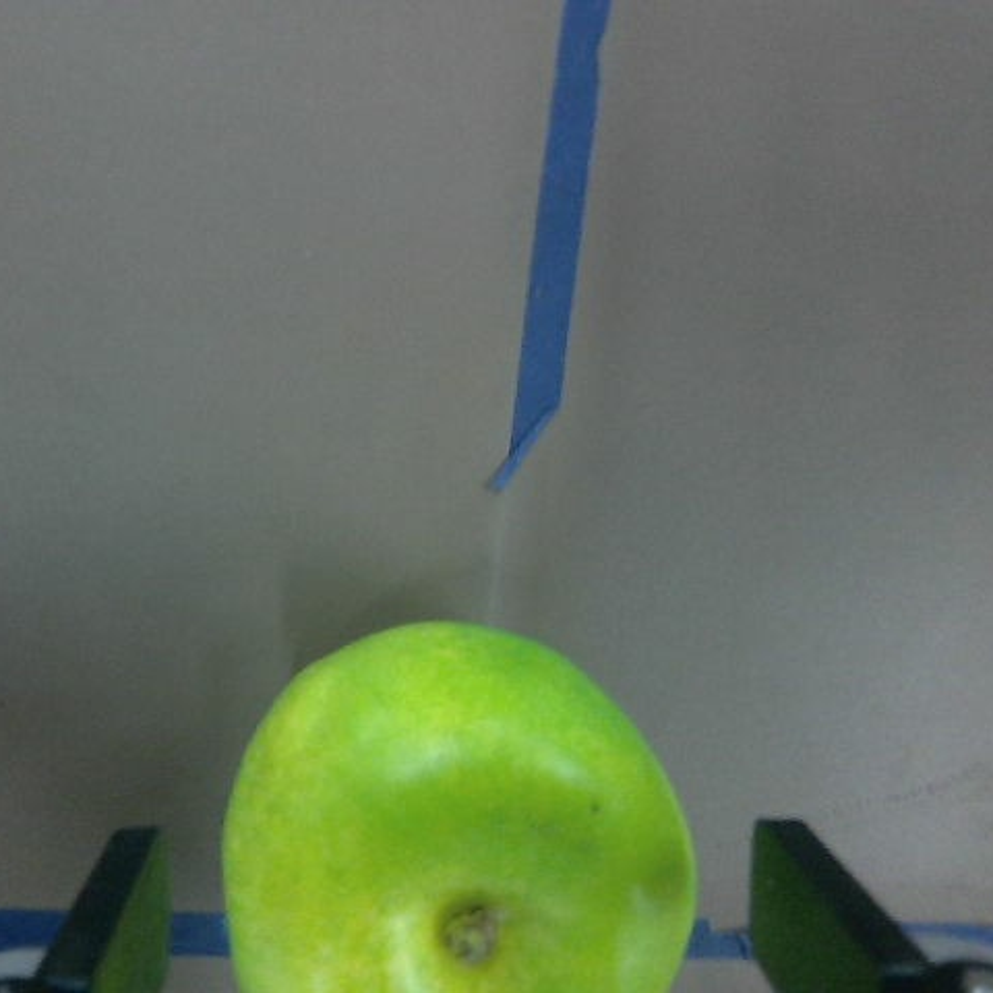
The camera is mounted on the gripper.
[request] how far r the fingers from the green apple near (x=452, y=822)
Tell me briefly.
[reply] The green apple near (x=452, y=822) lies roughly 0.5 inches from the fingertips.
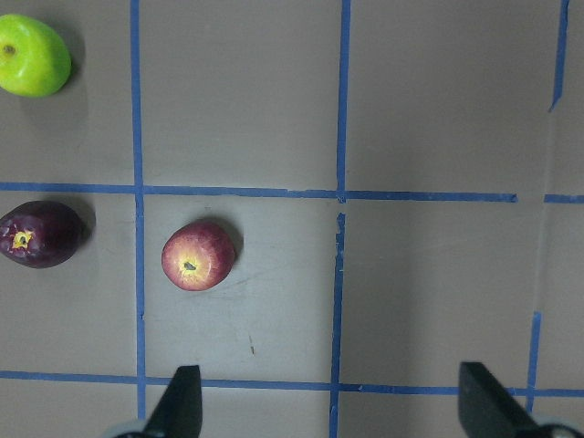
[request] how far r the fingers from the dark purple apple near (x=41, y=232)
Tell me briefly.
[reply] The dark purple apple near (x=41, y=232) lies roughly 15.7 inches from the fingertips.
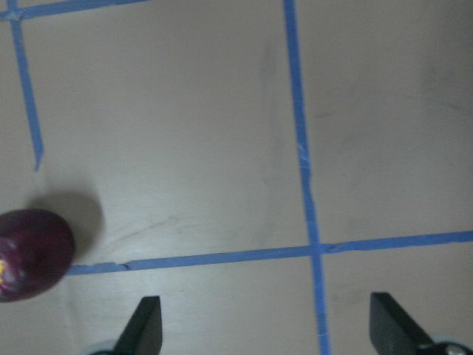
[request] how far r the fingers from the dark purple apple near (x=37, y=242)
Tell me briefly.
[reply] The dark purple apple near (x=37, y=242) lies roughly 8.8 inches from the fingertips.
